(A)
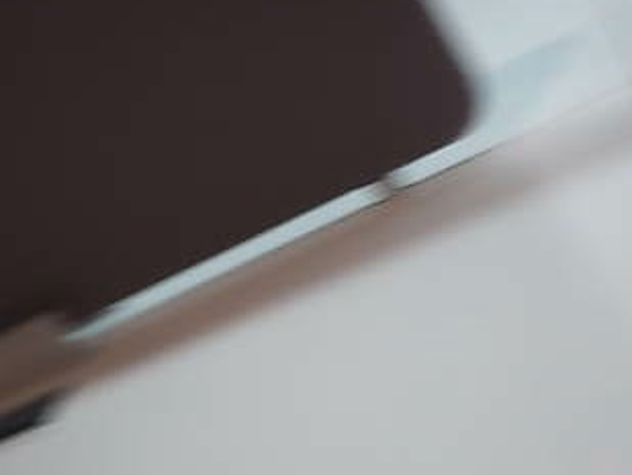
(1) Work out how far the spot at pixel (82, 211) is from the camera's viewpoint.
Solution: The camera is 78.1 cm from the spot at pixel (82, 211).
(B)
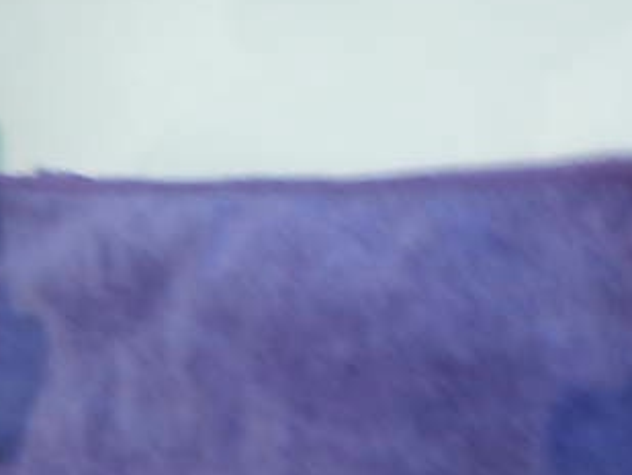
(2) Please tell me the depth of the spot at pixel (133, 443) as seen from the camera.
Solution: Roughly 27.7 cm from the viewpoint.
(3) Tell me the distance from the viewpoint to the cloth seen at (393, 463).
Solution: Looks like 19.4 cm.
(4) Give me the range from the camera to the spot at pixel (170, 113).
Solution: 27.2 cm or so.
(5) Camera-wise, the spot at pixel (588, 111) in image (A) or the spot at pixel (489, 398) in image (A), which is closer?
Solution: The spot at pixel (489, 398) in image (A), I think.
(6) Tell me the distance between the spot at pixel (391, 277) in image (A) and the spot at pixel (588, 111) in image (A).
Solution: It comes to 18.9 cm.
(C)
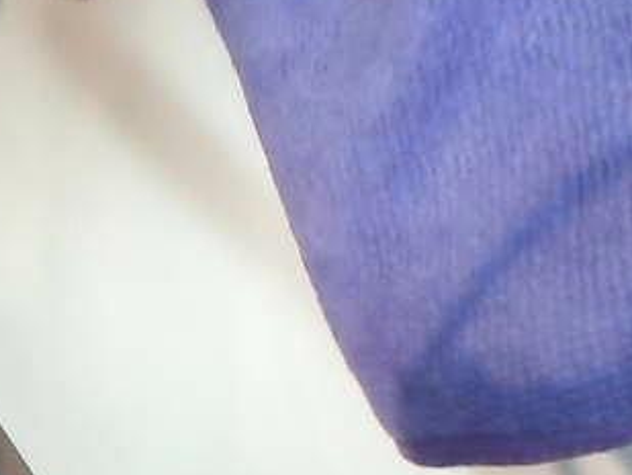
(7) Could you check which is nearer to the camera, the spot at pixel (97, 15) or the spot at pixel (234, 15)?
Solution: Looks like the spot at pixel (234, 15).
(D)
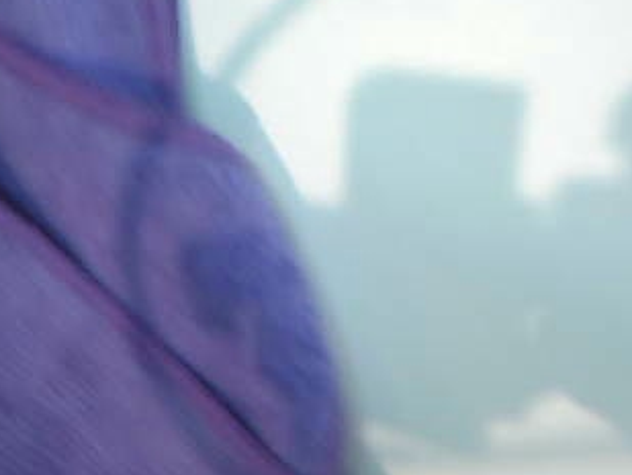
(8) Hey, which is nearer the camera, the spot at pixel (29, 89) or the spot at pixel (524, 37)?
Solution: The spot at pixel (524, 37), it seems.
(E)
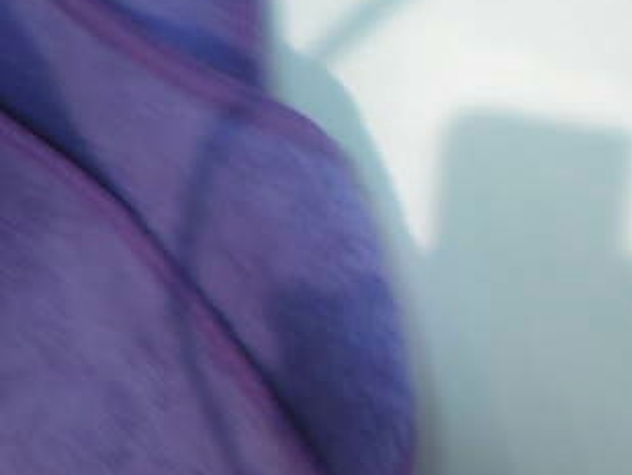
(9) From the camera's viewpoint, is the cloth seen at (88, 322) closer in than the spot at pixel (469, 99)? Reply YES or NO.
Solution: NO
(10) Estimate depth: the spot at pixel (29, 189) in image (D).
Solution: Close to 17.9 cm.
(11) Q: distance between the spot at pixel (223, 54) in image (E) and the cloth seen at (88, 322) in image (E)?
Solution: Just about 5.6 cm.
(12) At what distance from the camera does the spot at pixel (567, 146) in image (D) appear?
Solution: Looks like 15.0 cm.
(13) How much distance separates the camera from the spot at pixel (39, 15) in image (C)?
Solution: Its depth is about 27.1 cm.
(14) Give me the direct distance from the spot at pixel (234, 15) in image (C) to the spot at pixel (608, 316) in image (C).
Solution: Best guess: 10.7 cm.
